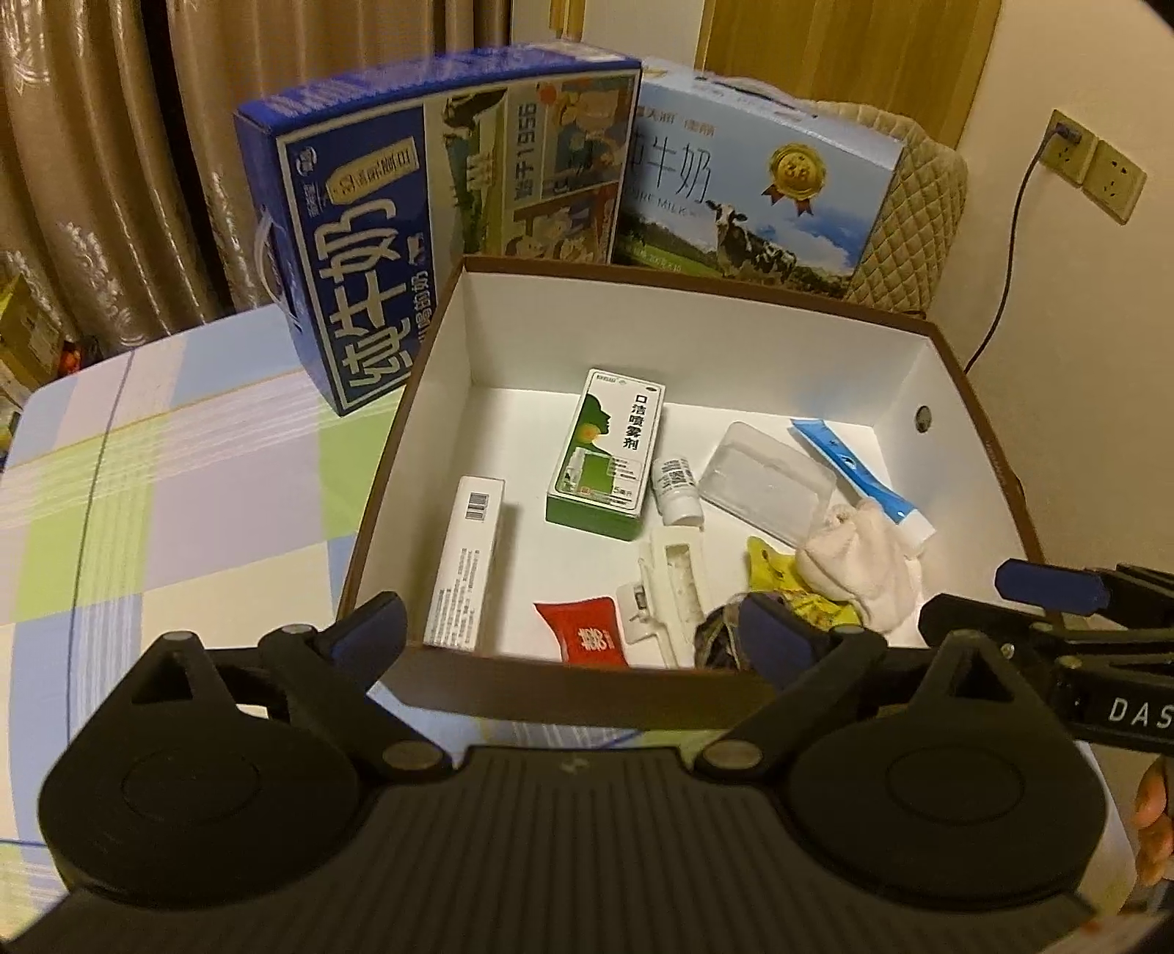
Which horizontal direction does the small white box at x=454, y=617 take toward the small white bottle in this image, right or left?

right

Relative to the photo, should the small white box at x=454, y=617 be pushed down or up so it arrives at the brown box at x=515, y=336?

up

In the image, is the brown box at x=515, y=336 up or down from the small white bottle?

up

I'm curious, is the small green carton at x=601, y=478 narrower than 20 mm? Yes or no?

No

